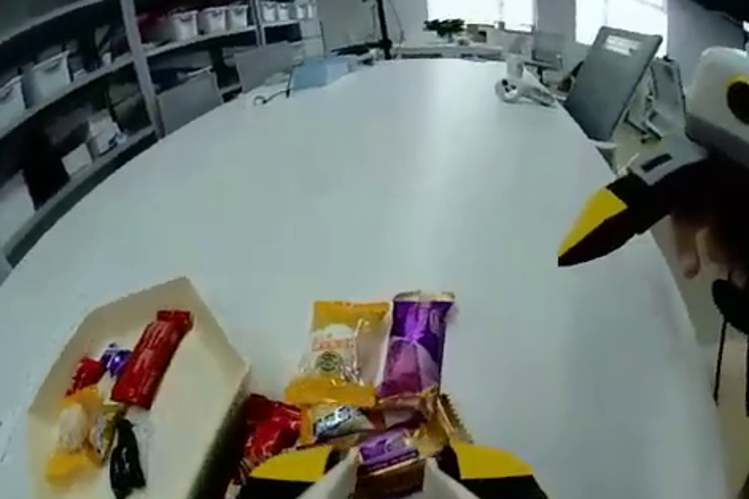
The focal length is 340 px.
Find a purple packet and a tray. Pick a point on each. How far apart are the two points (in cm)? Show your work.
Purple packet: pixel (414, 363), depth ≈ 16.6 cm
Tray: pixel (183, 433), depth ≈ 15.7 cm
Difference in the image plane ≈ 13.8 cm
Depth difference = 16.6 − 15.7 = 0.9 cm
Straight-line distance = √(difference in the image plane² + depth difference²) = √(13.8² + 0.9²) = 13.8 cm
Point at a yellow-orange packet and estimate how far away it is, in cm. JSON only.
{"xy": [336, 374], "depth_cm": 16.8}
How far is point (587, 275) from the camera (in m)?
0.219
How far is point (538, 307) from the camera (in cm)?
20.4
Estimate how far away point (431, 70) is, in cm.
96.3
